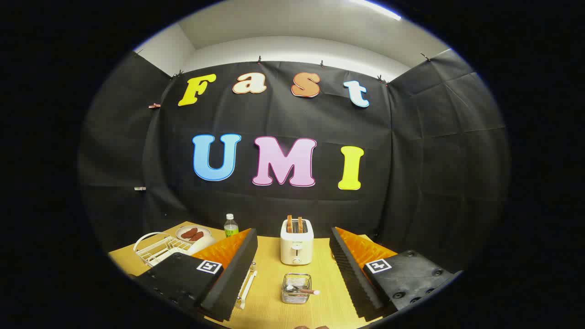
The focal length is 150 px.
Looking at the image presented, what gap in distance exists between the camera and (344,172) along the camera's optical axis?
868 millimetres

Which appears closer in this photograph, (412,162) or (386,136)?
(412,162)

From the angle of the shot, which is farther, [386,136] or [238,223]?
[386,136]

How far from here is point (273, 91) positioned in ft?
2.741

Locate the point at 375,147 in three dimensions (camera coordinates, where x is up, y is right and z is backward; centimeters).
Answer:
(18.2, 53.8, -91.5)

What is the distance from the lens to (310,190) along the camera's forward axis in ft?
2.724

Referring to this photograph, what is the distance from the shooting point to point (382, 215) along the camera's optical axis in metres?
0.927

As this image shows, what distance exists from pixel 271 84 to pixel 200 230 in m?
1.110

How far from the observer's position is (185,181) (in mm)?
752

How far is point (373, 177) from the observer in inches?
35.41

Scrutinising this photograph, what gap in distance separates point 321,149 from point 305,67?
0.776m

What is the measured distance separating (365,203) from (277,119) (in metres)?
0.810

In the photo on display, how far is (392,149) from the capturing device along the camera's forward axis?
0.948m

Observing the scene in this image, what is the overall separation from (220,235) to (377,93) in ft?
5.295

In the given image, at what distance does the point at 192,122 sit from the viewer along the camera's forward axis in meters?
0.760

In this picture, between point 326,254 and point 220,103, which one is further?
point 220,103

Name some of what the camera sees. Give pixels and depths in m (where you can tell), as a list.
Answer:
- wooden table (269,306)
- small wire basket (296,295)
- white bar (248,284)
- green label (231,225): 0.527 m
- white wire dish rack (157,249)
- white toaster (296,246): 0.451 m

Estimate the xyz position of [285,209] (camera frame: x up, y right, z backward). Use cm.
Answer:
(-24.6, -6.6, -80.9)
